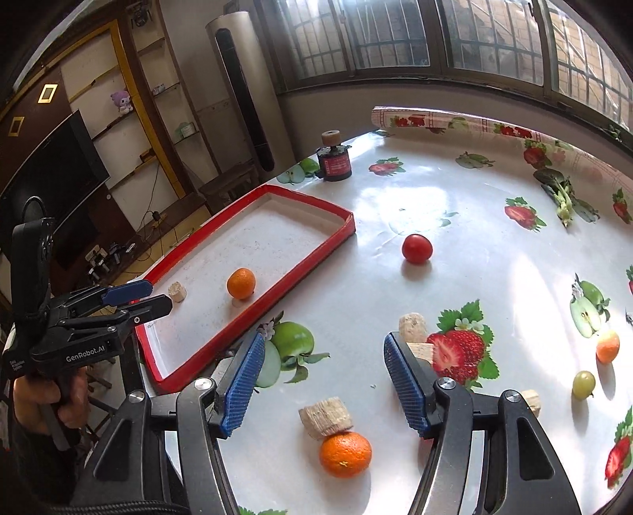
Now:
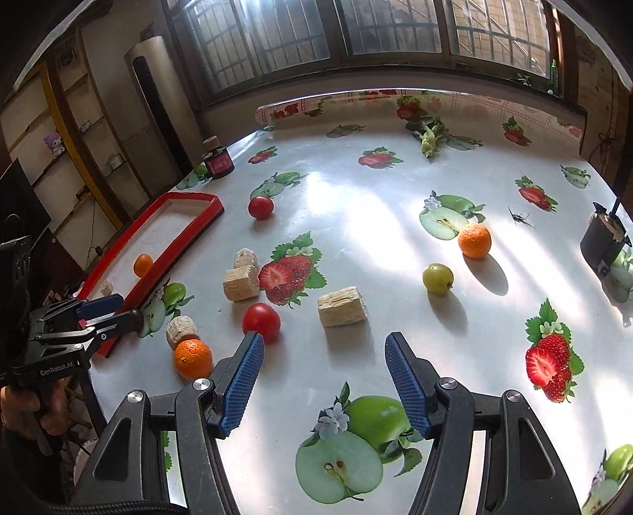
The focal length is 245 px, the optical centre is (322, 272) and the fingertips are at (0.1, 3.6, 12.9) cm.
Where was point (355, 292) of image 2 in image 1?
[538, 401]
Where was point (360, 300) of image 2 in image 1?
[540, 409]
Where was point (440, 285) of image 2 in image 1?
[586, 394]
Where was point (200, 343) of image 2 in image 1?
[365, 443]
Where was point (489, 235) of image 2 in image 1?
[619, 345]
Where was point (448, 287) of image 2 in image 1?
[589, 395]
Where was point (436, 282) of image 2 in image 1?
[584, 392]
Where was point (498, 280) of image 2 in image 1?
[611, 384]
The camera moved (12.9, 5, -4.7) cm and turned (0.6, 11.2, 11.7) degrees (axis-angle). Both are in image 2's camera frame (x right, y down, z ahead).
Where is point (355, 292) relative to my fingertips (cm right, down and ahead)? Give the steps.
Match in image 1: (538, 401)
Lens distortion: too large to triangulate
Estimated depth ~ 18.5 cm
Right of the camera = (x - centre x) * depth / focal length = (355 - 322) * 18.5 / 245 = 2.5 cm
Down from the camera = (y - centre y) * depth / focal length = (292 - 272) * 18.5 / 245 = 1.5 cm
Offset = (right, down, depth) - fingertips = (2.5, 1.5, 18.5) - (0.1, 3.6, 12.9) = (2.4, -2.1, 5.6) cm
Between the fingers? no
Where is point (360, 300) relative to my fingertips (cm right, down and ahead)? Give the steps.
Match in image 1: (540, 409)
Lens distortion: too large to triangulate
Estimated depth ~ 18.1 cm
Right of the camera = (x - centre x) * depth / focal length = (360 - 322) * 18.1 / 245 = 2.8 cm
Down from the camera = (y - centre y) * depth / focal length = (300 - 272) * 18.1 / 245 = 2.1 cm
Offset = (right, down, depth) - fingertips = (2.8, 2.1, 18.1) - (0.1, 3.6, 12.9) = (2.7, -1.5, 5.2) cm
Between the fingers? no
